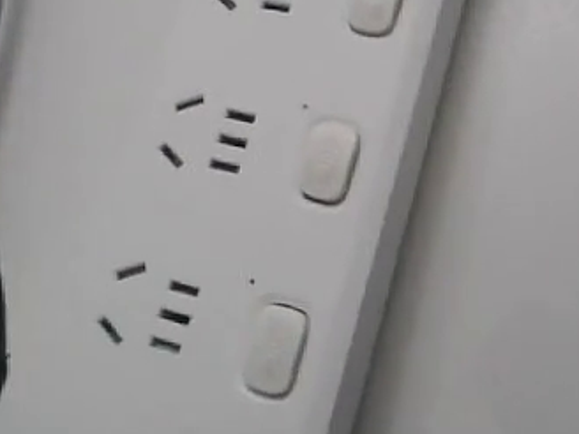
> Quick one: depth of point (546, 180)? Round it.
about 8 inches
> What's the distance between point (546, 180) and point (235, 366)? Round it.
about 3 inches
> Give me the range from the camera to point (235, 366). Round it.
about 8 inches
